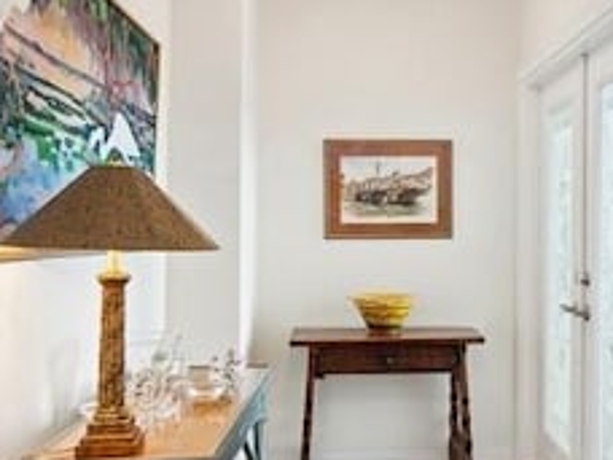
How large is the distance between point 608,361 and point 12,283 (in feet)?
7.62

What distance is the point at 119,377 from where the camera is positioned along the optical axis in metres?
2.27

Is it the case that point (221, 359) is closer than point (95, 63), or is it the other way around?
point (95, 63)

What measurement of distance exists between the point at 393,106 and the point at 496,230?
882 millimetres

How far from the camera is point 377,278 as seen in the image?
16.4ft

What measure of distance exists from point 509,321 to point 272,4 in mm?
2155

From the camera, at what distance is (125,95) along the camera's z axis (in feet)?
10.9

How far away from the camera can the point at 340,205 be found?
501 cm

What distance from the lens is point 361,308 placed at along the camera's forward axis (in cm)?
474

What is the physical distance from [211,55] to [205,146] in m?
0.42

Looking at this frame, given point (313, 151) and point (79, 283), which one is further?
point (313, 151)

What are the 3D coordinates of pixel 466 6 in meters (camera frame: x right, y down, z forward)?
(0.89, -1.24, 4.97)

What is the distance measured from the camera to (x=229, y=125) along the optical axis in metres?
4.28

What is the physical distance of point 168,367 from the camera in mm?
3068

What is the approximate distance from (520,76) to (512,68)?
0.47 ft

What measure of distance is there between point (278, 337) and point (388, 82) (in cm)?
150

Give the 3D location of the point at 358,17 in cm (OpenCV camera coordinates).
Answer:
(30, -116, 502)

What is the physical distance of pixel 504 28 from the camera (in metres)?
4.95

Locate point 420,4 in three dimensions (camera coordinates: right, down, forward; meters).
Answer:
(0.64, -1.24, 4.98)

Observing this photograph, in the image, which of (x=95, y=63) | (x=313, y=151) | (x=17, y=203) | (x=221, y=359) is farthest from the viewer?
(x=313, y=151)

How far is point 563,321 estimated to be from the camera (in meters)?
4.42

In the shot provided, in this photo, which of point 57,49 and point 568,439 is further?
point 568,439

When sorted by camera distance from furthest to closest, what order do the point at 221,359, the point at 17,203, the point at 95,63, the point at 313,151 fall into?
the point at 313,151 > the point at 221,359 > the point at 95,63 > the point at 17,203
